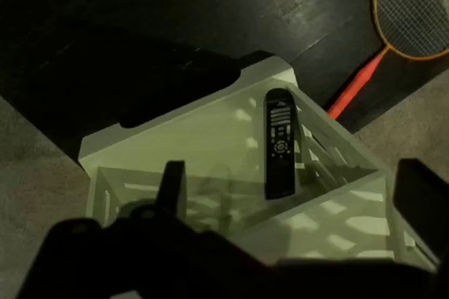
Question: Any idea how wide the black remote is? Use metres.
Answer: 0.051

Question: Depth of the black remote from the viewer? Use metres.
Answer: 0.693

